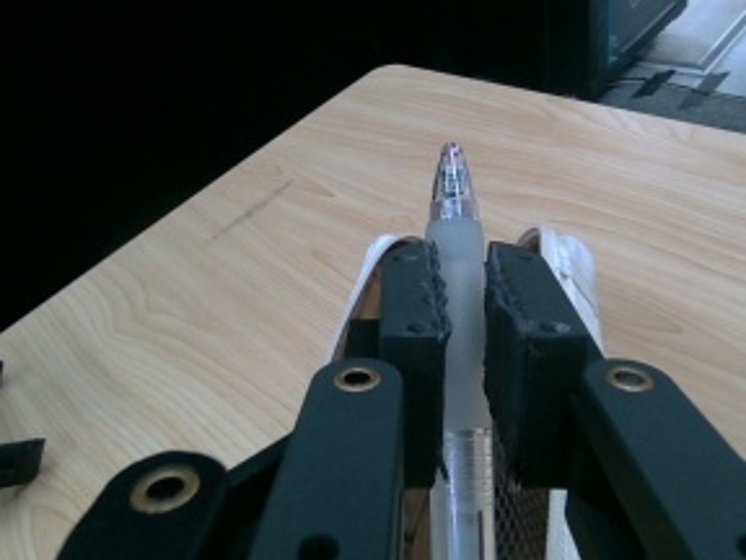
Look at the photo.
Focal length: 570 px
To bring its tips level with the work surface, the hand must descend 7.0 inches.
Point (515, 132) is 0.0 inches above the work surface.
